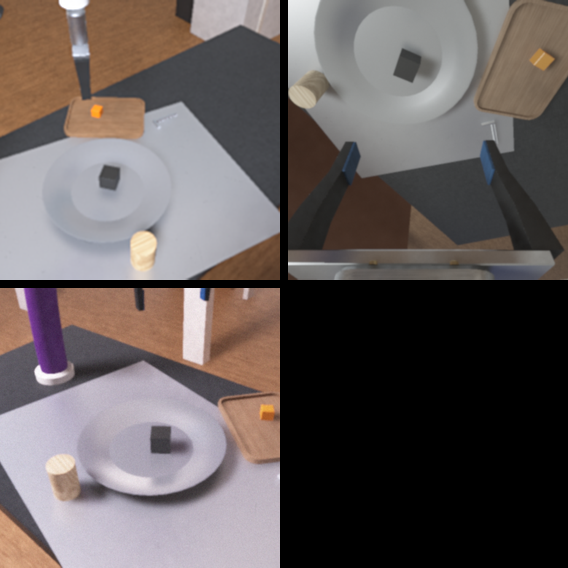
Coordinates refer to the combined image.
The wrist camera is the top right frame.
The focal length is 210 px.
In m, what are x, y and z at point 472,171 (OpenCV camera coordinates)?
(0.118, 0.085, 0.551)

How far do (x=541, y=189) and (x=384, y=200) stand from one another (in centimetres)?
67.7

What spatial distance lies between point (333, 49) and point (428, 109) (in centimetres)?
19.1

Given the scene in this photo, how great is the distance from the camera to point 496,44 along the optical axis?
326mm

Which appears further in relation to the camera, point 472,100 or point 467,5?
point 472,100

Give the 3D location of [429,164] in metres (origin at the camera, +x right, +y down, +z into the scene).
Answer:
(0.005, 0.064, 0.535)

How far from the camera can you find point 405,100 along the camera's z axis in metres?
0.402

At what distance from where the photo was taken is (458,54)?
334 millimetres

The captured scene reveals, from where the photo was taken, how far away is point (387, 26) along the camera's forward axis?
31.6 centimetres

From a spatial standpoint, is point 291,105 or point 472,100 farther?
point 291,105

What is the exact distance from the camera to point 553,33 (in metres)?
0.321

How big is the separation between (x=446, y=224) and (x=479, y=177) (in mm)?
286

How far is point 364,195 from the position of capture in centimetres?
87.9

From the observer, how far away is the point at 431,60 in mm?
351

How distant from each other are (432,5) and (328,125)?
322 mm

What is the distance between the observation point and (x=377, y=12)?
304mm
